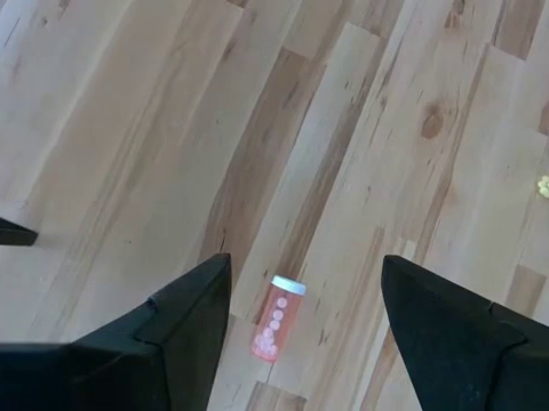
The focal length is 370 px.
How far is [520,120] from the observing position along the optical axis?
0.347 meters

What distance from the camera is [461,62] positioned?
34.9 centimetres

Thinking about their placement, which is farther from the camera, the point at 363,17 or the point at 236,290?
the point at 363,17

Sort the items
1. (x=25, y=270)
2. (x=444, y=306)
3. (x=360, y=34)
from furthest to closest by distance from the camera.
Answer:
(x=360, y=34)
(x=25, y=270)
(x=444, y=306)

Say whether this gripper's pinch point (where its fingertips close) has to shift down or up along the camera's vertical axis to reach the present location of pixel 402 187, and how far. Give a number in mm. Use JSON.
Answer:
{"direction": "up", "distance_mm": 36}

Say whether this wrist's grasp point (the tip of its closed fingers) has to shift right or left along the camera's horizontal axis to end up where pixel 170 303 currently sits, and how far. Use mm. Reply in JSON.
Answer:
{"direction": "left", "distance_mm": 32}

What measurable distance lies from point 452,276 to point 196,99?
27.1 cm

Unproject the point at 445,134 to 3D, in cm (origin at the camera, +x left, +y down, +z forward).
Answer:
(-15.7, -6.6, 33.8)

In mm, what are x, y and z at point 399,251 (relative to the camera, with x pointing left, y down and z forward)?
(-109, 40, 319)

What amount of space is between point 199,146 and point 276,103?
0.077 metres

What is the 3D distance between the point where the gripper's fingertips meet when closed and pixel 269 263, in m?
0.201

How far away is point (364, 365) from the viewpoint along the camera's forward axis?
0.998 ft

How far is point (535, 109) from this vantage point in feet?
1.150

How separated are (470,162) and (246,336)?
253mm

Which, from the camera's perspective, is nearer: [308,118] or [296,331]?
[296,331]

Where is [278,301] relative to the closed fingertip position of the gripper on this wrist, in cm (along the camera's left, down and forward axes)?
(0.9, 5.8, 19.0)

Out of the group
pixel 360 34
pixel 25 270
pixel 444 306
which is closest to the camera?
pixel 444 306

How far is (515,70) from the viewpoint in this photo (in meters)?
0.354

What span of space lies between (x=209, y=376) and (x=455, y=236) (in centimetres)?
30.0

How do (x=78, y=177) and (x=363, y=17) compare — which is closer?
(x=78, y=177)

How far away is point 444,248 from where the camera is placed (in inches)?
12.73

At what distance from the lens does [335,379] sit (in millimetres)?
301

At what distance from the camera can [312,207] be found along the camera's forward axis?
0.317m

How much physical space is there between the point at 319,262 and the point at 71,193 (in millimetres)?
209

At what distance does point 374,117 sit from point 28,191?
0.297 meters

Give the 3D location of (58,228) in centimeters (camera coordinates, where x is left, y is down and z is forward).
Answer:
(17.1, 1.9, 29.5)

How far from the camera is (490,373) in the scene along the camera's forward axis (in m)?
0.062
